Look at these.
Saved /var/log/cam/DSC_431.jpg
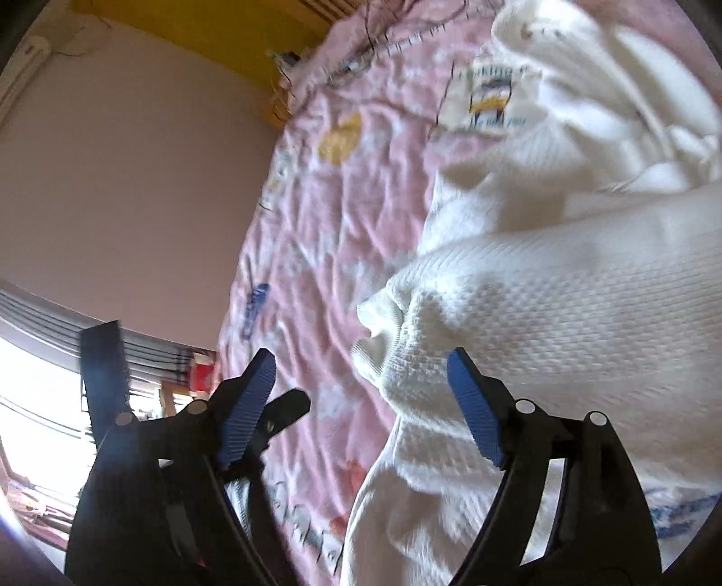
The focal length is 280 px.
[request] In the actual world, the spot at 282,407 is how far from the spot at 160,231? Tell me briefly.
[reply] That's roughly 134.6 centimetres.
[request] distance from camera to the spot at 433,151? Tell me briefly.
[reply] About 31.4 centimetres from the camera.
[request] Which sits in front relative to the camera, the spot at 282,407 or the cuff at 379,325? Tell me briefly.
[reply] The spot at 282,407 is nearer.
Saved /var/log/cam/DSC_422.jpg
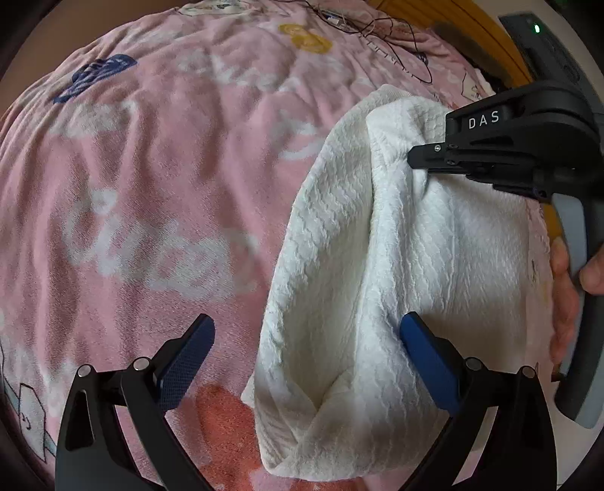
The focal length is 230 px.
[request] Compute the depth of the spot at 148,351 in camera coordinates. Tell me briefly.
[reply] That's 10.2 centimetres.
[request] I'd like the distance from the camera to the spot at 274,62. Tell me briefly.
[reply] It's roughly 23.1 centimetres from the lens.
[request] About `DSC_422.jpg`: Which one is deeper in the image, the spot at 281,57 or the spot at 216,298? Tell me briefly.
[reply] The spot at 281,57.
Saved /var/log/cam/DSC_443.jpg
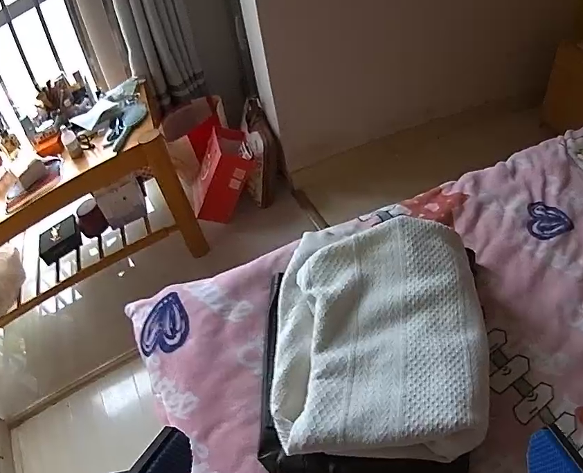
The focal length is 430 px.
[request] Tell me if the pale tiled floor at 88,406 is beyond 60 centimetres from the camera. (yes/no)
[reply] yes
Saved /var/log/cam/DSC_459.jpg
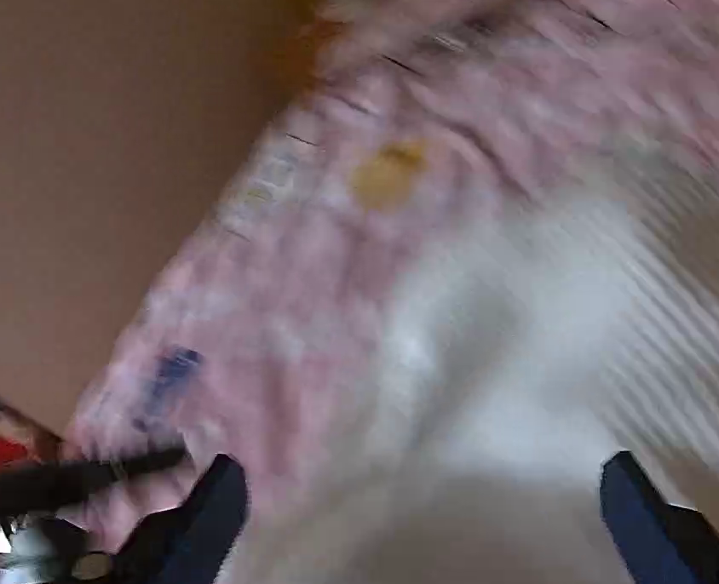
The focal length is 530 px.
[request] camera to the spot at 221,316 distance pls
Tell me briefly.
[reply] Looks like 60.1 centimetres.
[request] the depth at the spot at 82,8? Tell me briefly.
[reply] 118.1 centimetres.
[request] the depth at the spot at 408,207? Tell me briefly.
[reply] Its depth is about 54.7 centimetres.
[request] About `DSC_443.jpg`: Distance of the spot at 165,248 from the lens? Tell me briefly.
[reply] 161.8 centimetres or so.
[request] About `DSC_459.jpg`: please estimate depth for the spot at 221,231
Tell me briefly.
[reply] About 74.8 centimetres from the camera.
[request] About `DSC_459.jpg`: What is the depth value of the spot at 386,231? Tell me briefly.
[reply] Its depth is about 53.9 centimetres.
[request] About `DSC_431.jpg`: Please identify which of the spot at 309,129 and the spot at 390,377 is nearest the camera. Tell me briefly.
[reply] The spot at 390,377 is in front.
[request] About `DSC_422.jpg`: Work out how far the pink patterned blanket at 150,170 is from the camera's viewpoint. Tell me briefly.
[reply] That's 13.2 centimetres.
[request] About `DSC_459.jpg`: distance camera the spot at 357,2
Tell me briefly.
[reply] Roughly 113.3 centimetres.
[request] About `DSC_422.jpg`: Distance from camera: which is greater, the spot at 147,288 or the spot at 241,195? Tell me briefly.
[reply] Probably the spot at 241,195.
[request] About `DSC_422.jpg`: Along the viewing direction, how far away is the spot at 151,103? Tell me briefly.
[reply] The camera is 14.5 centimetres from the spot at 151,103.
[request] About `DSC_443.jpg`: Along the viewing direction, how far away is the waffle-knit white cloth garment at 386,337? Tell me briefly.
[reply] Somewhere near 53.6 centimetres.
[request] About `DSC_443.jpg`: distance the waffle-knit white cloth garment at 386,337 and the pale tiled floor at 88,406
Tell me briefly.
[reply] roughly 110.5 centimetres
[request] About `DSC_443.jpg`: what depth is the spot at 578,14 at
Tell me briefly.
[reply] The camera is 151.4 centimetres from the spot at 578,14.
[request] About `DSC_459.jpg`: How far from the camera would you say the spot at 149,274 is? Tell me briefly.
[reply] Depth: 148.3 centimetres.
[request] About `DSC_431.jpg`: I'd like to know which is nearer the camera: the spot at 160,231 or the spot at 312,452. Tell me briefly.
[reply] The spot at 312,452, it seems.
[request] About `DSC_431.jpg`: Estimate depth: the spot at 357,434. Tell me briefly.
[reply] Roughly 26.2 centimetres from the viewpoint.
